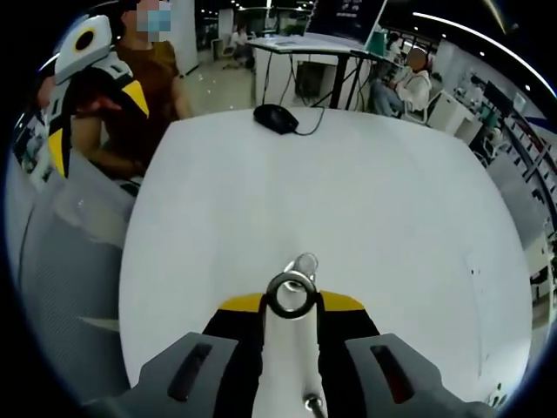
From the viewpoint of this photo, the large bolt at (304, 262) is 14.6 cm away.
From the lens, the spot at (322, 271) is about 20.8 cm away.
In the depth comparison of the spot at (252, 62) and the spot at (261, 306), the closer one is the spot at (261, 306).
